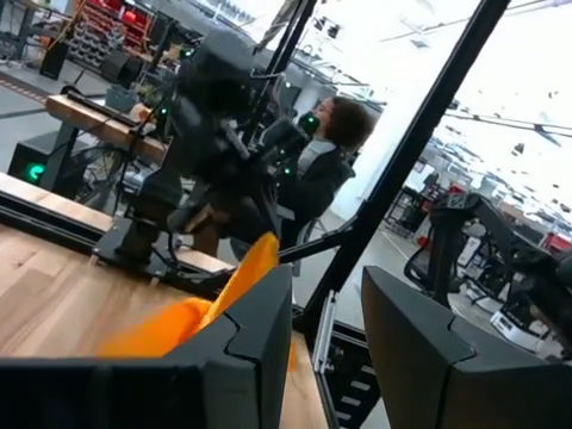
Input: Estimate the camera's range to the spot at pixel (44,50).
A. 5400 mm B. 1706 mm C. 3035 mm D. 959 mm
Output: A.
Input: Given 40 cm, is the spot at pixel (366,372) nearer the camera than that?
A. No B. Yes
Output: A.
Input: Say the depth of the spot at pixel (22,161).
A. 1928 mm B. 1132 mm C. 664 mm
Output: A.
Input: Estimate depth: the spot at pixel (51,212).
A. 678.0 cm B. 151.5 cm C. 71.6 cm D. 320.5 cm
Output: C.
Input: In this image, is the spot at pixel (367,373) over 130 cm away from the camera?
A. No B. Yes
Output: A.
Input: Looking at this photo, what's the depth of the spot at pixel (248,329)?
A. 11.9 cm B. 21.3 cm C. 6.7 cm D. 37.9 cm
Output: C.
